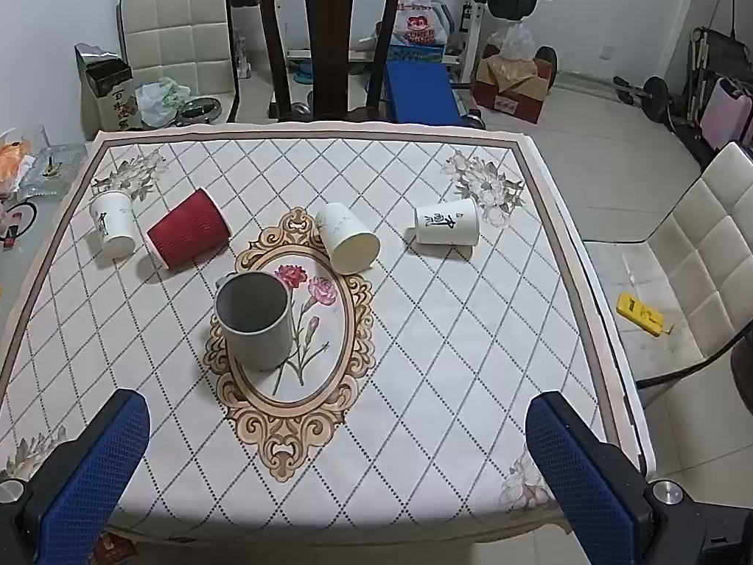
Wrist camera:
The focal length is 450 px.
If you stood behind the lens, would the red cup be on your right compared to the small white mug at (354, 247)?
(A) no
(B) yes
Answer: A
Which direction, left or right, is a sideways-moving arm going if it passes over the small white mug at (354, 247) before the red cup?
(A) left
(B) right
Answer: A
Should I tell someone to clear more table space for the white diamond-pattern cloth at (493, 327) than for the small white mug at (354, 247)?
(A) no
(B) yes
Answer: B
